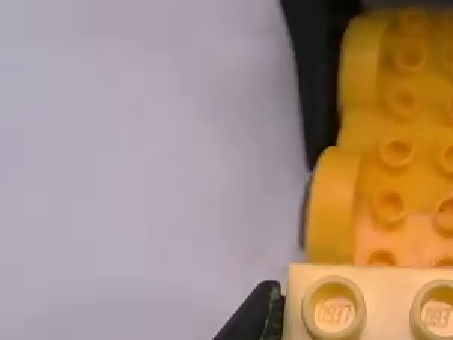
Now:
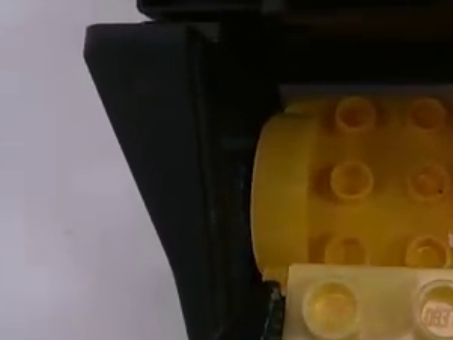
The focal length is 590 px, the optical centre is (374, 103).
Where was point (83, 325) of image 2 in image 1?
[224, 166]
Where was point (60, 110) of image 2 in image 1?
[201, 33]
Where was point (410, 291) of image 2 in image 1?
moved
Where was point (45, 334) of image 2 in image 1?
[198, 171]
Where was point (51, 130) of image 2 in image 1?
[195, 46]
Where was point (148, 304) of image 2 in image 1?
[270, 155]
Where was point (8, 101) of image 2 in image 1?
[162, 27]
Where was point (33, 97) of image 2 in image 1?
[181, 24]
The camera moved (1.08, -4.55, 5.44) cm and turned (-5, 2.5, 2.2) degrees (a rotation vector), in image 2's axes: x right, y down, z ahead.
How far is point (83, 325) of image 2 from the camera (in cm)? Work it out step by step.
In image 1: (224, 166)
Lens distortion: small
With the camera's turn undone = (224, 166) rotated by (5, -2.5, -2.2) degrees = (199, 121)
Disparity in y = 121 - 325 = -204 px
Pixels from centre = 121 - 103 = 18 px
Depth = (focal length · move down - pixels from centre · move ahead) / disparity = (590 · (-4.55) - 18 · 5.44) / (-204) = (-2684.5 - 97.92) / (-204) = -2782.42 / (-204) = 13.6 cm
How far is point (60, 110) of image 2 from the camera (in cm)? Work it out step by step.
In image 1: (201, 33)
Lens distortion: small
With the camera's turn undone = (201, 33) rotated by (5, -2.5, -2.2) degrees = (166, -14)
Disparity in y = -14 - 110 = -124 px
Pixels from centre = -14 - 103 = -117 px
Depth = (focal length · move down - pixels from centre · move ahead) / disparity = (590 · (-4.55) - (-117) · 5.44) / (-124) = (-2684.5 - (-636.48)) / (-124) = -2048.02 / (-124) = 16.5 cm
